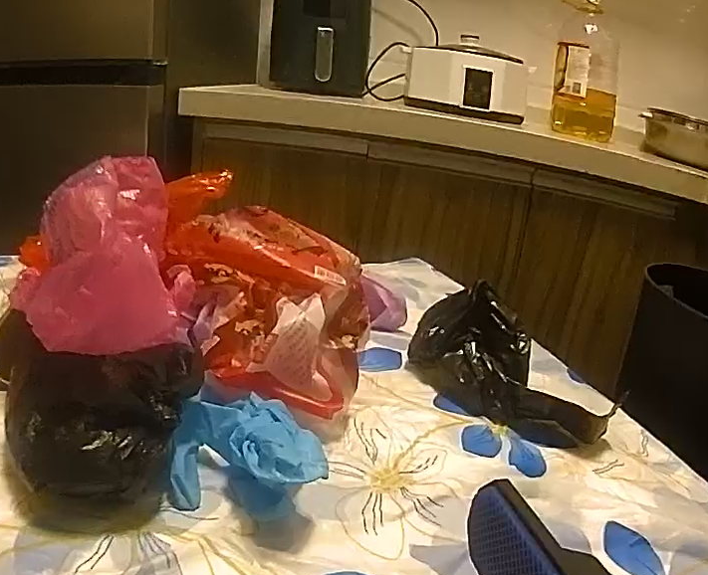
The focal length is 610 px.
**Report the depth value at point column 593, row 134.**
1.311m

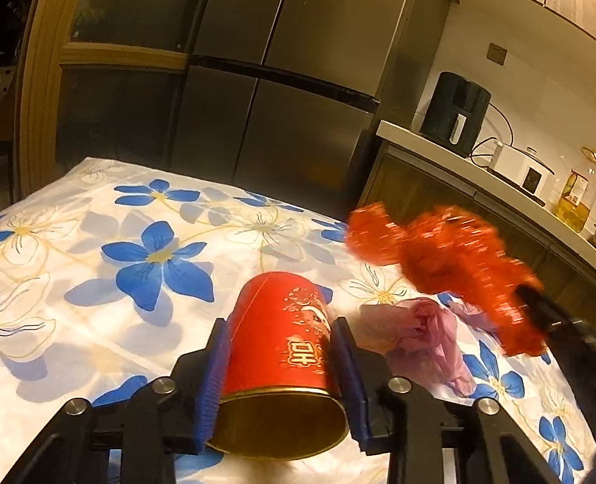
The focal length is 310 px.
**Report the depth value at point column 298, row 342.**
0.108m

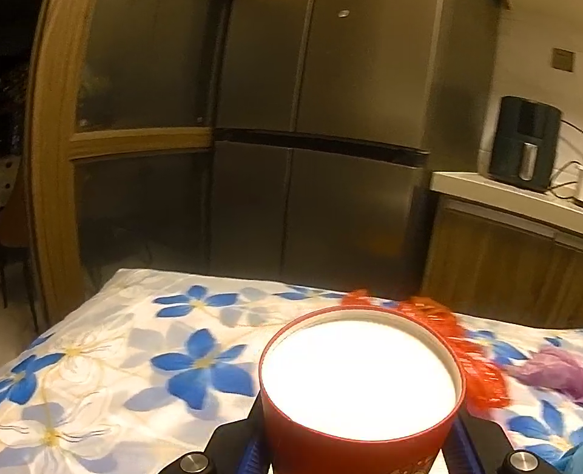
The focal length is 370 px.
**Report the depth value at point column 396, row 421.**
0.074m

